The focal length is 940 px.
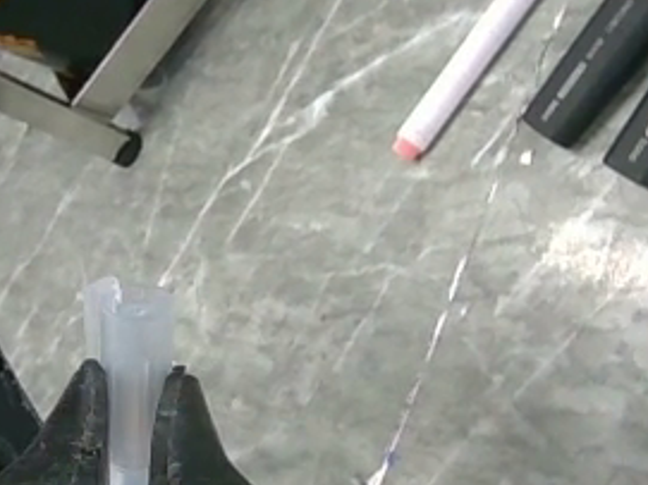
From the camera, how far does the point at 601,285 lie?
33.6 cm

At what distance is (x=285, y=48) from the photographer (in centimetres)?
48.8

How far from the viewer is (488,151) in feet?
1.258

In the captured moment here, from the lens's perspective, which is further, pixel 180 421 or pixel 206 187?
pixel 206 187

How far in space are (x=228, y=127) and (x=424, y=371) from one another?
0.630 ft

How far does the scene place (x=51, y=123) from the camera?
20.63 inches

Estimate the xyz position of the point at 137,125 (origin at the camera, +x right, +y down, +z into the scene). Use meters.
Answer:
(-0.114, -0.071, 0.565)

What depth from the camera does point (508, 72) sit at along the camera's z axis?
0.388 m

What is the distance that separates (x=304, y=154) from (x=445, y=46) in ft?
0.273

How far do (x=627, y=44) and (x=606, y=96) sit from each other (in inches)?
0.73

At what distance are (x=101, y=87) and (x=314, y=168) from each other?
0.158m

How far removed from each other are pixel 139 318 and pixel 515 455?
230 mm

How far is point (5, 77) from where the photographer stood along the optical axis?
0.494 metres

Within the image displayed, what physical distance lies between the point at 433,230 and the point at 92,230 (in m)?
0.258

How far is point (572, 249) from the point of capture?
0.347m

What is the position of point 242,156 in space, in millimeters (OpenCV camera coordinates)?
(-43, -44, 487)

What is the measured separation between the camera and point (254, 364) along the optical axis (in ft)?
1.438

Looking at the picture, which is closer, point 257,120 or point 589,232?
point 589,232

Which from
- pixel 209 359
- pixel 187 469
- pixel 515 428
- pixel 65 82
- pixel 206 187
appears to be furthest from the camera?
pixel 65 82

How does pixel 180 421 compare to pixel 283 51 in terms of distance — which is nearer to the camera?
pixel 180 421

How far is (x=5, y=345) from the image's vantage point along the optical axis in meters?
0.607

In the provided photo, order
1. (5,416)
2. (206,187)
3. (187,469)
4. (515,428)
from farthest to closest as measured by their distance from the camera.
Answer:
(206,187)
(515,428)
(5,416)
(187,469)

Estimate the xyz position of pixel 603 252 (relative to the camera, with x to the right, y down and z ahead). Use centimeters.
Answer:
(9.3, 0.4, 33.9)
